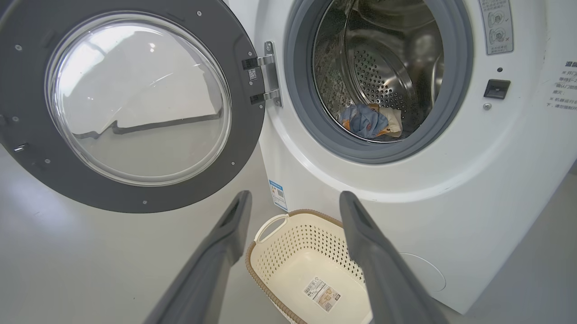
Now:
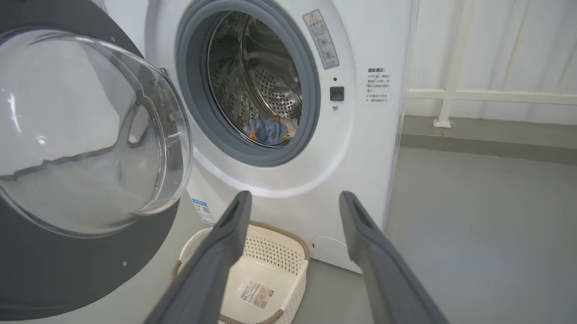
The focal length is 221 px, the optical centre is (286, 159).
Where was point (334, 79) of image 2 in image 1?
[499, 69]
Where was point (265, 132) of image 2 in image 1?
[360, 122]
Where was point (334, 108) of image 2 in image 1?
[486, 107]
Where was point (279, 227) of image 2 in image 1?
hidden
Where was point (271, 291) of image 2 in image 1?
[337, 295]
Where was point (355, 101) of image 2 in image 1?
[525, 102]
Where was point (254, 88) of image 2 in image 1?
[349, 70]
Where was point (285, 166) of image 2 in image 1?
[388, 166]
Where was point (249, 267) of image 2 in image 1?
[317, 263]
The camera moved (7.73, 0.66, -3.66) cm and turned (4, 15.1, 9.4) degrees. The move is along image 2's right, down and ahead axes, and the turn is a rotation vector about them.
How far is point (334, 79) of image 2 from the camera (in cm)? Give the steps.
Match in image 1: (499, 69)
Lens distortion: too large to triangulate
Estimated depth ≈ 32.9 cm
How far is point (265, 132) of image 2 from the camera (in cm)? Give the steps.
Match in image 1: (360, 122)
Lens distortion: small
Without the rotation = (360, 122) rotated by (-4, -15.1, -9.4) degrees = (294, 133)
Parallax in x = 294 − 265 = 29 px
Pixels from centre = 294 − 286 = 8 px
Depth = (focal length × move right − pixels from centre × move ahead) / parallax = (221 × 7.73 − 8 × (-3.66)) / 29 = (1708.33 − (-29.28)) / 29 = 1737.61 / 29 = 59.9 cm
